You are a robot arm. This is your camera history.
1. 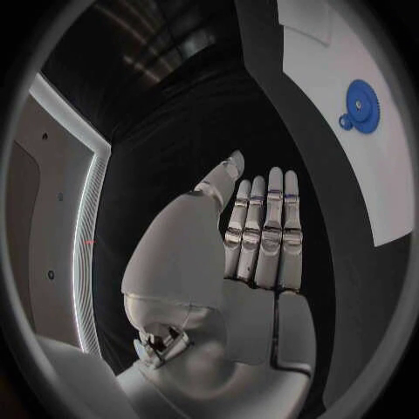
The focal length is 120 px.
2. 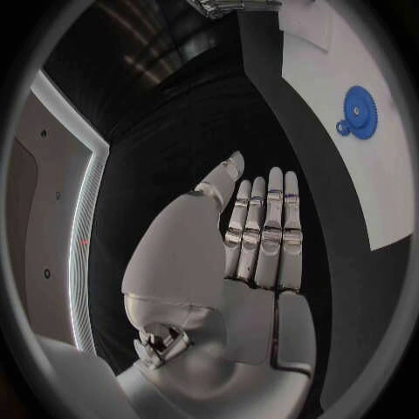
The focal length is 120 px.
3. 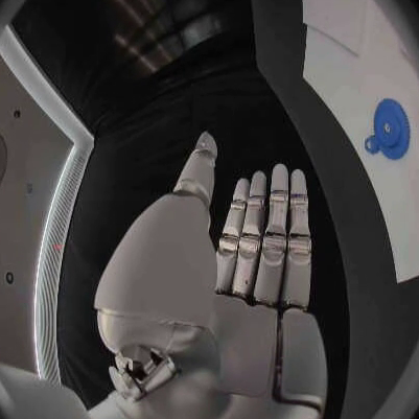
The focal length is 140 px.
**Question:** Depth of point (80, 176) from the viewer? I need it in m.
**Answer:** Approx. 1.158 m.

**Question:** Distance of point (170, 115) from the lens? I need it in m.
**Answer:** Approx. 1.025 m.

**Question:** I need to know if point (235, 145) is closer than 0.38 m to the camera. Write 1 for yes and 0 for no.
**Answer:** 0

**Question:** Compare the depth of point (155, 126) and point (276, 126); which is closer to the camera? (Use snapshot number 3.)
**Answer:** Point (276, 126).

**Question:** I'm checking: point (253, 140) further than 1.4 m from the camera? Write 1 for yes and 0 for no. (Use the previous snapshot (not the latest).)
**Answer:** 0

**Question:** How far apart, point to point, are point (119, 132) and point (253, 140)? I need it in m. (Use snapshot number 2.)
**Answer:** Approx. 1.706 m.

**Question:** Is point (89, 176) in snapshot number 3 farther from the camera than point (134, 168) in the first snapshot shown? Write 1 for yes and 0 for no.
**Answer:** 1

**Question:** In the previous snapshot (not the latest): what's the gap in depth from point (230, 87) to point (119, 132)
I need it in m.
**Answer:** Approx. 0.351 m.

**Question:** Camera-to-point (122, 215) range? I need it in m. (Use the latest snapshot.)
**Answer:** Approx. 0.840 m.

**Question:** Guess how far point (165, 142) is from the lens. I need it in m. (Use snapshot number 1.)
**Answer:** Approx. 0.905 m.

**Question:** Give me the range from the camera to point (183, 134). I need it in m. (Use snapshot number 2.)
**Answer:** Approx. 0.868 m.

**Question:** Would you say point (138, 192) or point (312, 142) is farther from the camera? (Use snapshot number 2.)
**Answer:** Point (138, 192).

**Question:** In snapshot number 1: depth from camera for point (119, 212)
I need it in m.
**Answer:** Approx. 0.911 m.

